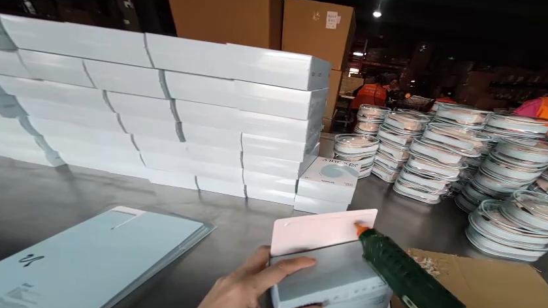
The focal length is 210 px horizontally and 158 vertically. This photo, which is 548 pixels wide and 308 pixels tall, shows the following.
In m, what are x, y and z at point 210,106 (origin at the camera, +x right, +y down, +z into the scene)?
(-0.115, -0.124, 0.478)

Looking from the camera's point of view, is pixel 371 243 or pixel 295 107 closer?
pixel 371 243

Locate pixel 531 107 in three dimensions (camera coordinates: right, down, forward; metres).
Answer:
(1.393, -0.362, 0.789)

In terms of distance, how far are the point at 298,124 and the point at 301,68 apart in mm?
126

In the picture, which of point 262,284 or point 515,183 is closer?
point 262,284

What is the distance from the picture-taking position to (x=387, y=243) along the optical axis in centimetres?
18.6

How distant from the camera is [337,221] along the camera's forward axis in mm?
241

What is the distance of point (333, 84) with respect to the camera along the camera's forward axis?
5.716ft

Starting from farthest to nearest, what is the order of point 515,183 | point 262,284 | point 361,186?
1. point 361,186
2. point 515,183
3. point 262,284

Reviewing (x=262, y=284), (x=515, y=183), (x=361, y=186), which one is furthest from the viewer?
(x=361, y=186)

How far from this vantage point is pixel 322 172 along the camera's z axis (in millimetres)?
531

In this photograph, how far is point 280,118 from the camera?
0.42 meters

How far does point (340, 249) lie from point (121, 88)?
564 mm

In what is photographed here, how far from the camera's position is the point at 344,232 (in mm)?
245

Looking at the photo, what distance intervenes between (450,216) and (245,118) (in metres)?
0.73

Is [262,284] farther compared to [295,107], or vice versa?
[295,107]

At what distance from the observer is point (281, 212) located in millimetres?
603

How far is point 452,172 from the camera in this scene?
1.518 feet

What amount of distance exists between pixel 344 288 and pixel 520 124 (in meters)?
0.73

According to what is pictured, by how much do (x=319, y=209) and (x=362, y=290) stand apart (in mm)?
336

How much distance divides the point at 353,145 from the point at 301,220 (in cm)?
50.0

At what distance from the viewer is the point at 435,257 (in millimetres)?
353

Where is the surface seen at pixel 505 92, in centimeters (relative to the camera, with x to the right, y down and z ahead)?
(516.9, -192.8, 345.7)
